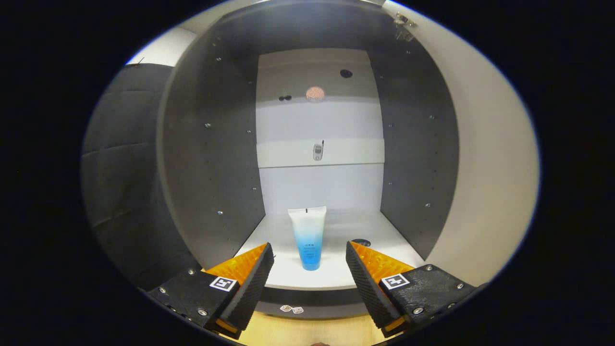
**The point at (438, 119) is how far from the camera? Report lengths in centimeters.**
15.9 centimetres.

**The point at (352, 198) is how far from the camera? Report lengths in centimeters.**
43.4 centimetres.

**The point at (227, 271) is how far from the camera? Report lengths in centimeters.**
8.4 centimetres.

